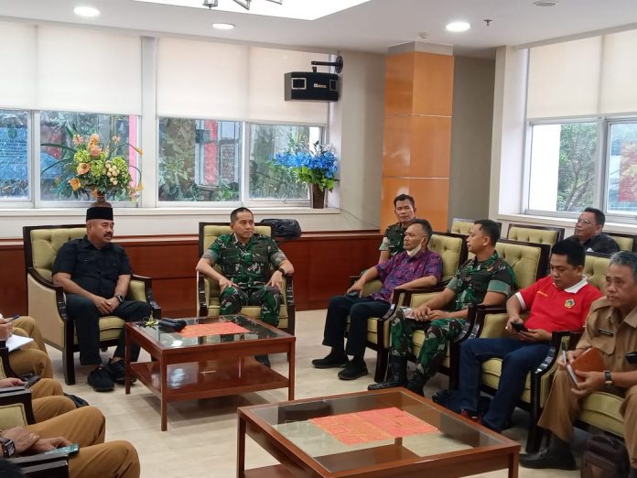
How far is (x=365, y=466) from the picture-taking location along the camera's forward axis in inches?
103

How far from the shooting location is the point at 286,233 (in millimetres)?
6793

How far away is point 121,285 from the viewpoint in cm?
516

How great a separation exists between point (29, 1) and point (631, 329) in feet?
16.3

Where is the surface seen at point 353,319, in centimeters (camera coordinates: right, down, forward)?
(25, 56, 513)

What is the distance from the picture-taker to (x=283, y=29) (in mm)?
6773

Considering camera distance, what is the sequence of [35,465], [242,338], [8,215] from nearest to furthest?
[35,465], [242,338], [8,215]

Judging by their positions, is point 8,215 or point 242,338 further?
point 8,215

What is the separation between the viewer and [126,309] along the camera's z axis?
5.02 metres

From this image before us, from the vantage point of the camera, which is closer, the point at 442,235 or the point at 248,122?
the point at 442,235

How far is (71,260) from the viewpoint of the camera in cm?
510

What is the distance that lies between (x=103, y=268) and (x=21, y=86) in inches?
95.6

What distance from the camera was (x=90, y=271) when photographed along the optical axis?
16.9 feet

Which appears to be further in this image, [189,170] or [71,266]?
[189,170]

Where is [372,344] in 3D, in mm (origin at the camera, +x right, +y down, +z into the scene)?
(378, 733, 5098)

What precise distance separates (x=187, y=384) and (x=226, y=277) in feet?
4.62

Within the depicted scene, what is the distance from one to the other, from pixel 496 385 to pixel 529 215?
13.1ft

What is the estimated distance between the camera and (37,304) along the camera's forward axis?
510cm

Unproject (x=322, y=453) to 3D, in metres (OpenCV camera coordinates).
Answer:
(0.02, 0.80, 2.72)

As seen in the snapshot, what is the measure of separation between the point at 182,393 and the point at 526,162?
501 cm

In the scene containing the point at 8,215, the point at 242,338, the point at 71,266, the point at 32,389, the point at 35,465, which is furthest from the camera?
the point at 8,215

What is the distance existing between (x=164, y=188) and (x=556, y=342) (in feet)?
15.3

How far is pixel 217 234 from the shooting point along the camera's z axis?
226 inches
